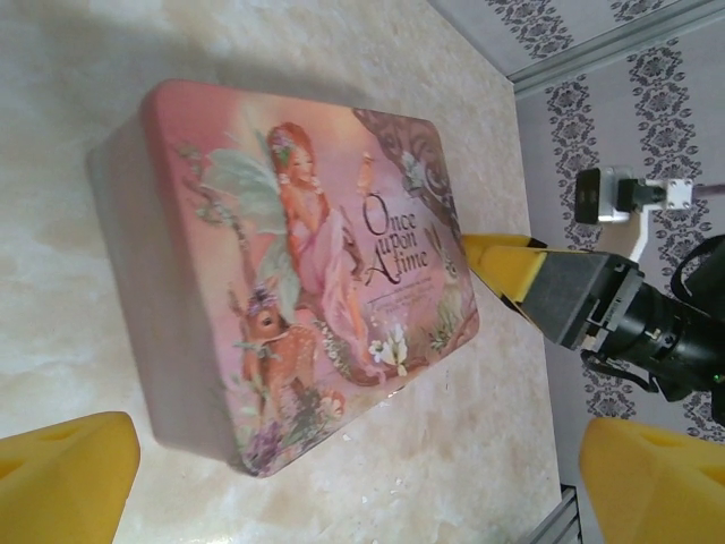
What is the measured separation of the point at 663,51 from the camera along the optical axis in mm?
702

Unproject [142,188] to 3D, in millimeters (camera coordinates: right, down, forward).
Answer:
(-96, -39, 200)

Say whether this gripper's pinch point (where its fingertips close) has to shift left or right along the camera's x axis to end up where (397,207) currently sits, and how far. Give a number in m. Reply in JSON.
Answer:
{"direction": "right", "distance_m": 0.028}

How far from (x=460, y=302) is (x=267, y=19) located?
10.73 inches

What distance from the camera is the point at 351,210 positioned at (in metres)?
0.266

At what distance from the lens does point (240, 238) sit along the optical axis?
0.665 ft

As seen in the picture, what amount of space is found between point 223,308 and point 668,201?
289 mm

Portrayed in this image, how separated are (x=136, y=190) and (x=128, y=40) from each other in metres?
0.123

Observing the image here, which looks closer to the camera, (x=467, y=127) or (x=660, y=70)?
(x=467, y=127)

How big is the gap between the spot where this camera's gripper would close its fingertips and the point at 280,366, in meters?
0.122

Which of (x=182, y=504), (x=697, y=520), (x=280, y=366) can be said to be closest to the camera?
(x=697, y=520)

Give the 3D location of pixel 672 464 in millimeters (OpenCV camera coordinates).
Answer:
(50, 30, 70)

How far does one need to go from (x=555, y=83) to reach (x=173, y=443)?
85.6cm

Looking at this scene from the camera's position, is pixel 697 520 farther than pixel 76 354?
No

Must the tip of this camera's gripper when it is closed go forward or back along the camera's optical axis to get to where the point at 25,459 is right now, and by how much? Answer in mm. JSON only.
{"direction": "back", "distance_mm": 23}

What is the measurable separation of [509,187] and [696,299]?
0.434 m

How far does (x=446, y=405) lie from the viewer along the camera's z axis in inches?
18.74

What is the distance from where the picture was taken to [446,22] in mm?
617

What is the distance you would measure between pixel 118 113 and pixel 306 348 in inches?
6.82

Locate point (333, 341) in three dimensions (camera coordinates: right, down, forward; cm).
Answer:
(-1.2, 3.5, 24.0)

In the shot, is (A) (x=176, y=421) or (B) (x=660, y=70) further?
(B) (x=660, y=70)

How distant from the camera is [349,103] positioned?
0.420 m

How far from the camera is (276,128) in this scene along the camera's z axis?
22.8 cm

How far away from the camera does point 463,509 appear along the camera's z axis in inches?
18.64

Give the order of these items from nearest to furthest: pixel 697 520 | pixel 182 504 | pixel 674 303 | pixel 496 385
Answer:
1. pixel 697 520
2. pixel 182 504
3. pixel 674 303
4. pixel 496 385

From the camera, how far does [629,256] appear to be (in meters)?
0.296

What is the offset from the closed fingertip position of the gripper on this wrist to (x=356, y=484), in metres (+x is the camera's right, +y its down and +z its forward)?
(0.000, 0.133, 0.263)
